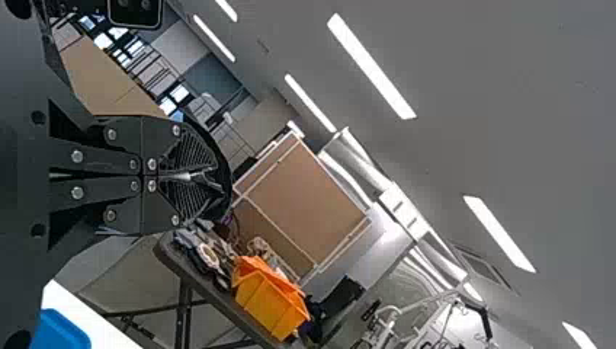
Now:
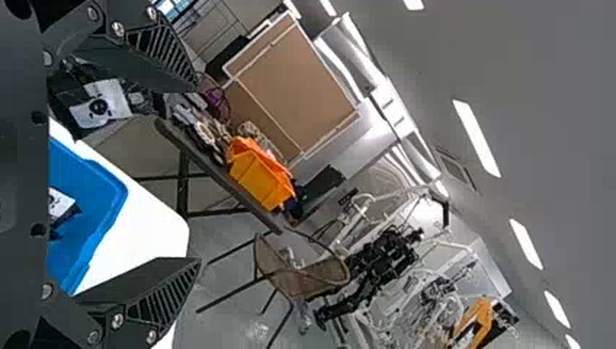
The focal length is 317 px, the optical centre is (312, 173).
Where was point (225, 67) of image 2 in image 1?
[235, 186]
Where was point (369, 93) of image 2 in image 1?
[377, 198]
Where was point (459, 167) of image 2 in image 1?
[487, 266]
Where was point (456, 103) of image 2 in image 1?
[468, 199]
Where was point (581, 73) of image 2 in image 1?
[588, 157]
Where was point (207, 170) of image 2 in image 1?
[208, 298]
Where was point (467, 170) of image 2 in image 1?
[495, 268]
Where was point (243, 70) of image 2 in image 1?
[252, 187]
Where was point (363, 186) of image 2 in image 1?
[386, 297]
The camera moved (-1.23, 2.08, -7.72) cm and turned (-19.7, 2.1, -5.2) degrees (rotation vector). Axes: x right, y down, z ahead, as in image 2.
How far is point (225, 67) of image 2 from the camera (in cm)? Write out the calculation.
In image 1: (235, 186)
Lens distortion: small
With the camera's turn undone = (235, 186) rotated by (19.7, -2.1, 5.2) degrees = (222, 65)
Shift in x = 222 - 225 = -3 px, too small to triangulate
Depth ~ 326.1 cm
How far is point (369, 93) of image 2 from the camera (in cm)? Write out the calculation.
In image 1: (377, 198)
Lens distortion: small
With the camera's turn undone = (377, 198) rotated by (19.7, -2.1, 5.2) degrees = (369, 93)
Shift in x = 369 - 369 = 0 px, too small to triangulate
Depth ~ 438.4 cm
